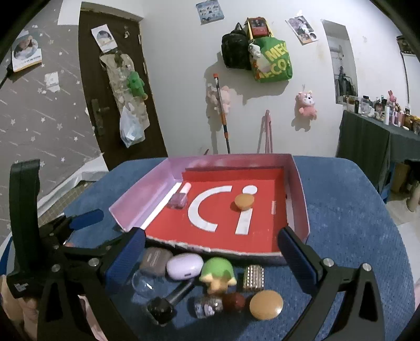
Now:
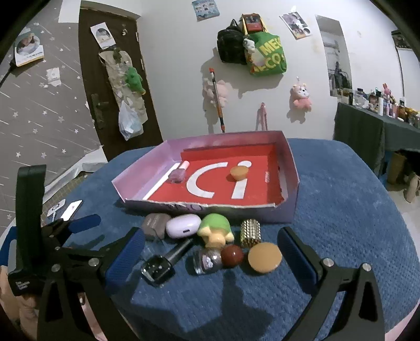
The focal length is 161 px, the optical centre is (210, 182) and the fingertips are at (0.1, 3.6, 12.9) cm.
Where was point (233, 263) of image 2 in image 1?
[234, 309]
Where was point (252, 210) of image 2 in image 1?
[257, 257]
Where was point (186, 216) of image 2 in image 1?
[188, 255]
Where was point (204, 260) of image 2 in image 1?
[206, 308]
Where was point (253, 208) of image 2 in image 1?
[258, 256]
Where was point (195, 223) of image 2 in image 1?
[197, 266]
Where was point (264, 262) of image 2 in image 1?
[265, 311]
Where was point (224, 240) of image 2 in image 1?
[226, 286]
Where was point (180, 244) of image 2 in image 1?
[182, 286]
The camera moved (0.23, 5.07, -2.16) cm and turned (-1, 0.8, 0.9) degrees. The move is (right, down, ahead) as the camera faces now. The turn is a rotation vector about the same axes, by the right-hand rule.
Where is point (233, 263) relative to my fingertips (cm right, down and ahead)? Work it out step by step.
Same point in image 1: (234, 309)
Lens distortion: too large to triangulate
Depth ~ 16.3 cm
Right of the camera ~ 2.6 cm
Down from the camera ~ 9.1 cm
From the fingertips = (right, down, depth) - fingertips = (2.6, 9.1, 16.3) - (0.1, 3.6, 12.9) = (2.5, 5.5, 3.4) cm
Would the fingertips close on that exact spot? no
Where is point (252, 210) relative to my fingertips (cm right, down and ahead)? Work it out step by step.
Same point in image 1: (257, 257)
Lens distortion: too large to triangulate
Depth ~ 19.8 cm
Right of the camera ~ 5.3 cm
Down from the camera ~ 3.6 cm
From the fingertips = (right, down, depth) - fingertips = (5.3, 3.6, 19.8) - (0.1, 3.6, 12.9) = (5.2, 0.0, 6.9) cm
Would the fingertips close on that exact spot? no
